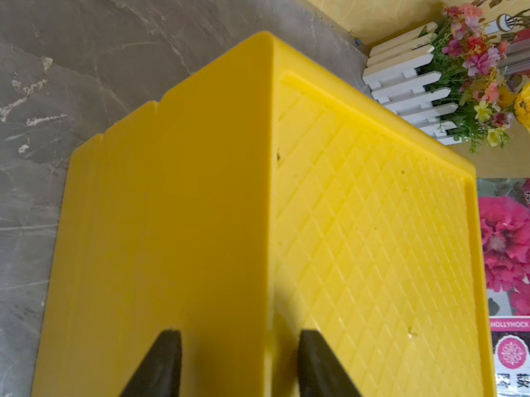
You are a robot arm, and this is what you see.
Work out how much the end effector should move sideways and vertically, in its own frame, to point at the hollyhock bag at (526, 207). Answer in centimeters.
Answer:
The alignment correction needed for the hollyhock bag at (526, 207) in the tool frame is 23.0 centimetres right and 5.6 centimetres down.
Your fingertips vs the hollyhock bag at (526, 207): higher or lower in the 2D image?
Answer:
In the 2D image, the fingertips appear lower than the hollyhock bag at (526, 207).
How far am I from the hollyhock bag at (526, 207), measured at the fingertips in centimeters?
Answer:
From the fingertips, the distance to the hollyhock bag comes to 28.1 centimetres.
